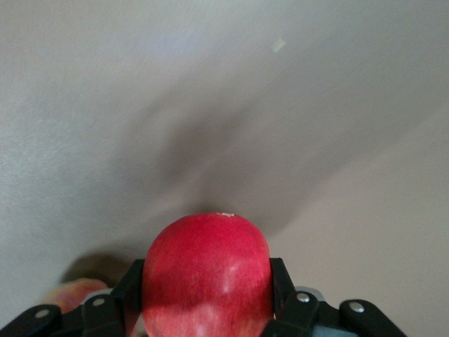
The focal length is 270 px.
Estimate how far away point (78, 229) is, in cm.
19.2
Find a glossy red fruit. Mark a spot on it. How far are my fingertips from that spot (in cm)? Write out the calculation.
Where the fingertips would meet: pixel (208, 268), depth ~ 16.4 cm
Glossy red fruit: pixel (208, 287), depth ~ 11.7 cm
Ahead = object depth - fingertip depth = 11.7 - 16.4 = -4.7 cm
Right of the fingertips ~ 0.3 cm
Down from the fingertips ~ -0.9 cm
Straight-line distance = sqrt(ahead**2 + right**2 + down**2) = sqrt((-4.7)**2 + 0.3**2 + (-0.9)**2) = 4.8 cm
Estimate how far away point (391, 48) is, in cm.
17.3
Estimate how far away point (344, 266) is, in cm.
24.6
